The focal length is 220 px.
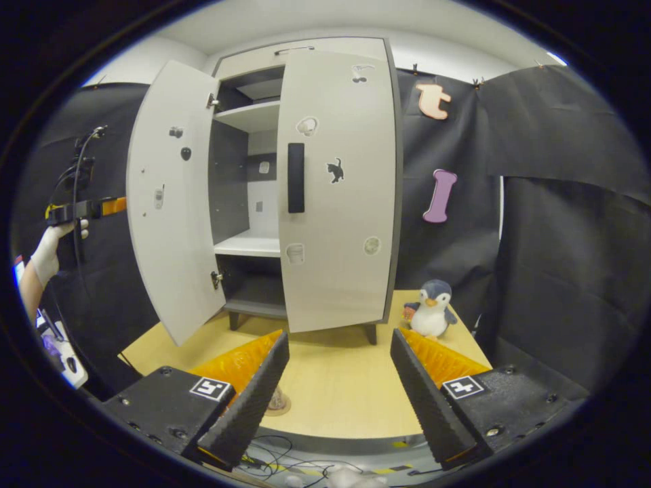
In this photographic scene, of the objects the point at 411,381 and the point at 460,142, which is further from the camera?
the point at 460,142

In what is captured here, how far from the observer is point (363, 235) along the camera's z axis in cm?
48.8

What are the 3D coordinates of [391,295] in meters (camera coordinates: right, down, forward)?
(0.172, 0.154, 0.535)

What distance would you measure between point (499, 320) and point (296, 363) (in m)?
0.972

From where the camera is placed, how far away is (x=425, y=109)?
31.71 inches

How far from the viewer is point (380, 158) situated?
0.430 m

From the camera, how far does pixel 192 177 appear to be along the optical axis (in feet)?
1.470

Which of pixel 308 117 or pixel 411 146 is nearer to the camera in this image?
pixel 308 117

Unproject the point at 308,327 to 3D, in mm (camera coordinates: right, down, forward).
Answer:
(-51, 270, 578)

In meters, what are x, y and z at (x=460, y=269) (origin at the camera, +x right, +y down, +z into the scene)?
(0.739, 0.155, 1.020)

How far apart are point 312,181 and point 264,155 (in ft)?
1.280

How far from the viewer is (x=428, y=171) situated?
0.906m

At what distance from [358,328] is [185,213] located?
2.252 ft

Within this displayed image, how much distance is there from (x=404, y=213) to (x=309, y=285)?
67.2cm

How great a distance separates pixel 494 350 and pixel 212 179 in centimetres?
143.4

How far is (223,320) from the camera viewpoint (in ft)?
2.509

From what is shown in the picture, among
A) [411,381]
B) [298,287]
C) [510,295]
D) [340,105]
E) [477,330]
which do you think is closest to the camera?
[411,381]

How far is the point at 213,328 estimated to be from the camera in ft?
2.314

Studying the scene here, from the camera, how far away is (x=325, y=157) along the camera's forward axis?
17.40 inches

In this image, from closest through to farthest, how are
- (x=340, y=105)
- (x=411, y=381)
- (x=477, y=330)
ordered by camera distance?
(x=411, y=381), (x=340, y=105), (x=477, y=330)

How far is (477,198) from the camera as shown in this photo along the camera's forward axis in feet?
2.930

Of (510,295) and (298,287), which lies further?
(510,295)

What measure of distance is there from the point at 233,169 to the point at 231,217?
0.181 m
